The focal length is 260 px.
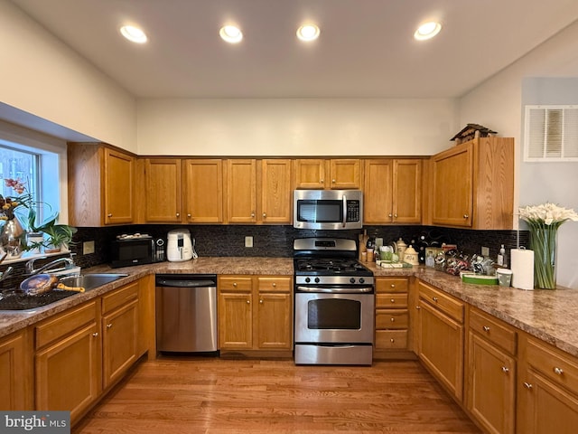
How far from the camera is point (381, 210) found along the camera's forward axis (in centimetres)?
295

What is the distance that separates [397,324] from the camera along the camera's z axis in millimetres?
2586

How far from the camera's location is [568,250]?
82.5 inches

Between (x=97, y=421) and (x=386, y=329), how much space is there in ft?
7.99

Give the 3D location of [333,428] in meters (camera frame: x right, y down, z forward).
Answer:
(0.31, 1.45, 1.82)

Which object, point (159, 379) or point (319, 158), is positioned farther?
point (319, 158)

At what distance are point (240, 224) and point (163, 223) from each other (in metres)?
0.86

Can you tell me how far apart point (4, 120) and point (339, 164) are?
279 centimetres

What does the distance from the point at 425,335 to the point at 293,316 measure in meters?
1.20

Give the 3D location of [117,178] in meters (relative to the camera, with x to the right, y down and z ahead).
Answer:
(-1.71, -0.38, 2.64)

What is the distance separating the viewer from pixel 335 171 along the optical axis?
2.94m

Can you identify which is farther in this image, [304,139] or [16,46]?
[304,139]

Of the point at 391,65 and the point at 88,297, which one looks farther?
the point at 391,65

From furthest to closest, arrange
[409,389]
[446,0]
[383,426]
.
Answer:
[409,389], [383,426], [446,0]

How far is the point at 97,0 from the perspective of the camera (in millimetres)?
1565

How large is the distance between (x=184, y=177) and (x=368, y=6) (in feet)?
7.54

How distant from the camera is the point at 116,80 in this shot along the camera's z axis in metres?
2.56

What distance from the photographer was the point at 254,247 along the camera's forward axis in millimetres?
3248

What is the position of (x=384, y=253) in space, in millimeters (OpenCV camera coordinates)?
(1064, 408, 2957)

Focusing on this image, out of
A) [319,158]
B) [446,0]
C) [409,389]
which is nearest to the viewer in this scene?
[446,0]

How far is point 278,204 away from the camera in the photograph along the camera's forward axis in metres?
2.95

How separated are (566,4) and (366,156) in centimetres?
170

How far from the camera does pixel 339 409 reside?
1.99 meters
